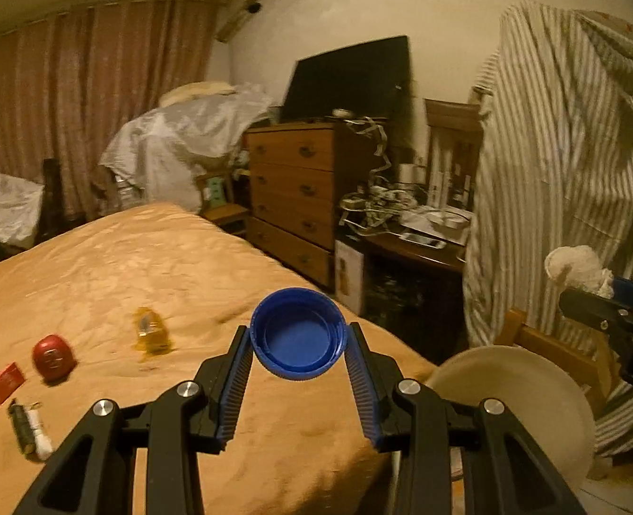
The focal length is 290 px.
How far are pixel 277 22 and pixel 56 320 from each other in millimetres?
2386

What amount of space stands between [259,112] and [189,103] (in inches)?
22.65

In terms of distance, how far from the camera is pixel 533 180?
583 mm

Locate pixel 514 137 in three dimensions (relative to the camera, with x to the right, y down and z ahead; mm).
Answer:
(544, -327, 606)

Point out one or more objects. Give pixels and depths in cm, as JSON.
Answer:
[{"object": "cream bin", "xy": [529, 405], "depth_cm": 30.8}, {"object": "blue cap", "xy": [299, 332], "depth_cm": 12.0}, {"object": "bed", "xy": [155, 282], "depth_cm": 55.9}]

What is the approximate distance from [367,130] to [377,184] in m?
0.247

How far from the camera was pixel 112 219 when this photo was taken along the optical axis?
3.427 feet

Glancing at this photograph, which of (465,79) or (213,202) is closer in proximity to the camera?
(465,79)

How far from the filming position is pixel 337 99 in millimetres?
1418

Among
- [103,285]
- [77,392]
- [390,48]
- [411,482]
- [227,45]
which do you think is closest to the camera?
[411,482]

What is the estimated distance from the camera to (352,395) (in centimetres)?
31.8

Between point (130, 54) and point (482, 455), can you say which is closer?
point (482, 455)

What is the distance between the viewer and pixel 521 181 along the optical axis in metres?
0.609

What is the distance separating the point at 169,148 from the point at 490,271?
1.905 m

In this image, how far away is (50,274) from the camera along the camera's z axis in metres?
0.608

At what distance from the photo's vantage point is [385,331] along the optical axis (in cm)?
41.8

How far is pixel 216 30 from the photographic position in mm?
2127

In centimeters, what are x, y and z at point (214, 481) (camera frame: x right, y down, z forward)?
(-9.8, 22.1, 21.0)
